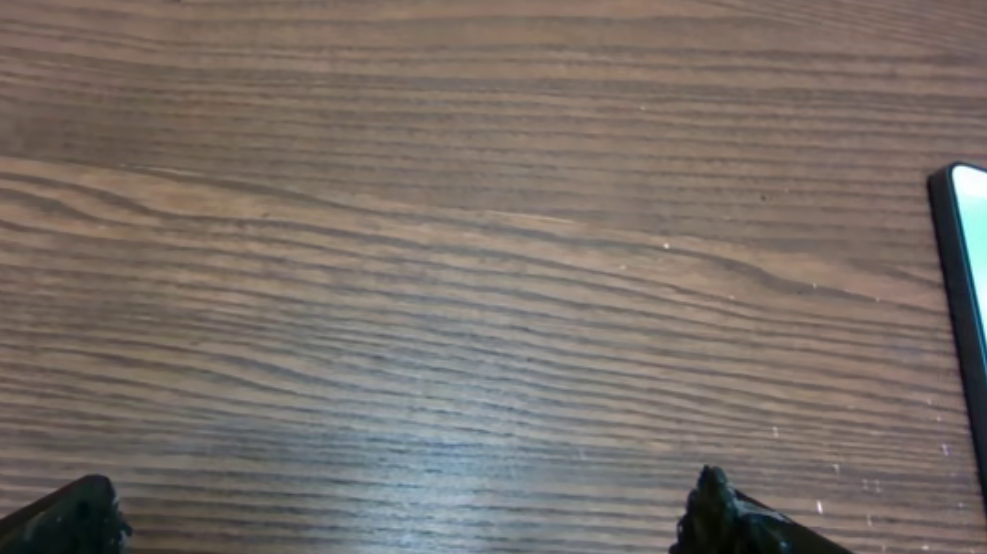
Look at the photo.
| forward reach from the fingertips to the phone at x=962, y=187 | 14.8 cm |
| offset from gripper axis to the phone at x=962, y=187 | 20.7 cm right and 1.3 cm up |
